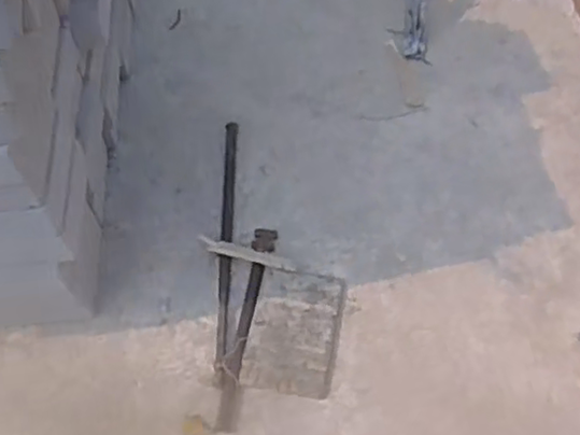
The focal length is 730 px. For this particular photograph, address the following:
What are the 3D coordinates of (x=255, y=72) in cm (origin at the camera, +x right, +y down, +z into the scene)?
(-8.4, -35.5, 179.8)

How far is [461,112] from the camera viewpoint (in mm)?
1679

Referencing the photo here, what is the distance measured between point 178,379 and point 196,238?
0.298 m

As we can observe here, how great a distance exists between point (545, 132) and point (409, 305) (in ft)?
1.838

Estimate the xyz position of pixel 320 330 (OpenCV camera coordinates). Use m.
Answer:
(0.057, 0.212, 1.376)

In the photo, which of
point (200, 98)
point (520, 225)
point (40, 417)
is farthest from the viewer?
point (200, 98)

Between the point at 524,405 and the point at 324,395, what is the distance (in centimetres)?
36.7

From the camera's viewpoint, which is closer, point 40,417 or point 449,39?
point 40,417

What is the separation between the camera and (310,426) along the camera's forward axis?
1.280 metres

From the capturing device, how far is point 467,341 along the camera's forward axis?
137.7cm

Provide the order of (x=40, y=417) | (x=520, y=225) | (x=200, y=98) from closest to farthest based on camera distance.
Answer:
(x=40, y=417), (x=520, y=225), (x=200, y=98)

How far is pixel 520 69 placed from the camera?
1722 mm

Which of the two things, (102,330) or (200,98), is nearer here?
(102,330)

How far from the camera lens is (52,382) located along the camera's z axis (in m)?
1.348

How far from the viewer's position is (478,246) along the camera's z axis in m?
1.495

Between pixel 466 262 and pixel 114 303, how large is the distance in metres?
0.702

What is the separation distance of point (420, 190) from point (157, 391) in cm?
68.1

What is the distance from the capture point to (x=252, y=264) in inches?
57.01

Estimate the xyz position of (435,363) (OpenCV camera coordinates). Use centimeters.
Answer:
(27.3, 27.4, 135.9)

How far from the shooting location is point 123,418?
51.57 inches

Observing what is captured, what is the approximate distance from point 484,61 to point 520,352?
2.559ft

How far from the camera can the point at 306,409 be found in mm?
1294
